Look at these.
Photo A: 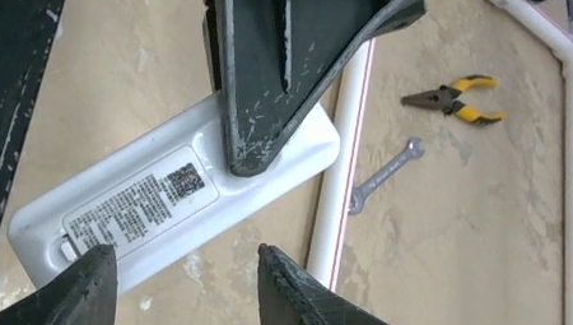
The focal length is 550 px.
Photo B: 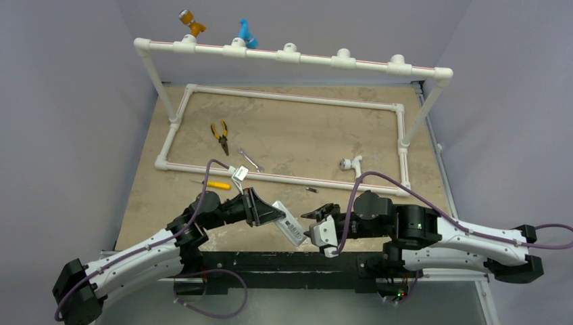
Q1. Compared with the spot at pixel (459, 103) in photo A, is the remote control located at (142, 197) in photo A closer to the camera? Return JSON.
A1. {"answer": true}

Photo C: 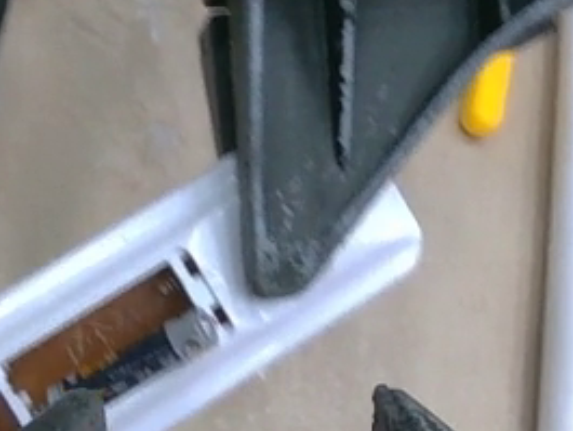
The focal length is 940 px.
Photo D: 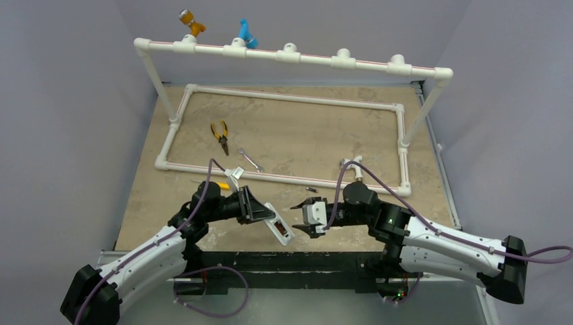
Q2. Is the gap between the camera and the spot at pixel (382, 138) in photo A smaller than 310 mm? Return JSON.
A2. {"answer": false}

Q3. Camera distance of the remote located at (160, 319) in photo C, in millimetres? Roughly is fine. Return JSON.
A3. {"answer_mm": 220}

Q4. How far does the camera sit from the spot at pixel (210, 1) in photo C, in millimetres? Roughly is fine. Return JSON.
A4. {"answer_mm": 241}

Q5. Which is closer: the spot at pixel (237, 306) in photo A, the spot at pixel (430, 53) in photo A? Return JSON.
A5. {"answer": "spot at pixel (237, 306) in photo A"}

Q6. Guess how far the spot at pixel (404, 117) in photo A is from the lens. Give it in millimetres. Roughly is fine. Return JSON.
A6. {"answer_mm": 596}

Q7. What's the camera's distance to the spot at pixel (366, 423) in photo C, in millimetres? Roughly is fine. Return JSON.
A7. {"answer_mm": 366}

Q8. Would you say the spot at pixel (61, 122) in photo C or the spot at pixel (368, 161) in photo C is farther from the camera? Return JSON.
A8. {"answer": "spot at pixel (61, 122) in photo C"}

